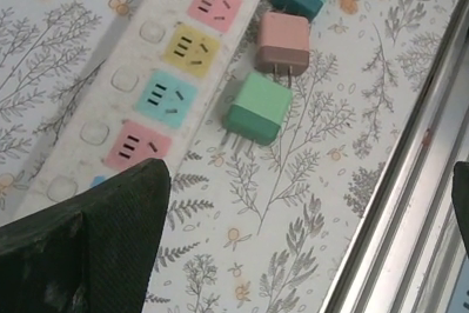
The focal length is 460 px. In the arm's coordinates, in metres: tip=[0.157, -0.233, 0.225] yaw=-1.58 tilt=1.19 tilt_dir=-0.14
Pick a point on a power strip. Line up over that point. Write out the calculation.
Power strip: at (142, 110)
Going straight down, the gripper lands at: (220, 217)
Gap right in the image ≈ -0.063 m
Gap up in the image ≈ 0.068 m
Image right, in the arm's axes = (cos(yaw), sin(yaw)) = (cos(-1.58), sin(-1.58)) = (-0.009, -1.000)
Image up, in the arm's axes = (-sin(yaw), cos(yaw)) = (1.000, -0.009)
Move = gap right * image right + gap up * image up = -0.063 * (-0.009, -1.000) + 0.068 * (1.000, -0.009) = (0.069, 0.062) m
Goal = tip + move = (0.157, -0.233) + (0.069, 0.062) = (0.226, -0.171) m
Length of the move = sqrt(0.069^2 + 0.062^2) = 0.093 m
Lined up to begin with (within 0.02 m)? 0.093 >= 0.02, so no
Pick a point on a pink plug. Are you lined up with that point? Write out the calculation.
Pink plug: at (283, 33)
Going straight down, the gripper lands at: (220, 217)
Gap right in the image ≈ 0.040 m
Gap up in the image ≈ 0.145 m
Image right, in the arm's axes = (cos(yaw), sin(yaw)) = (cos(-1.58), sin(-1.58)) = (-0.009, -1.000)
Image up, in the arm's axes = (-sin(yaw), cos(yaw)) = (1.000, -0.009)
Move = gap right * image right + gap up * image up = 0.040 * (-0.009, -1.000) + 0.145 * (1.000, -0.009) = (0.145, -0.041) m
Goal = tip + move = (0.157, -0.233) + (0.145, -0.041) = (0.302, -0.274) m
Length of the move = sqrt(0.145^2 + (-0.041)^2) = 0.151 m
Lined up (within 0.02 m)? 0.151 >= 0.02, so no
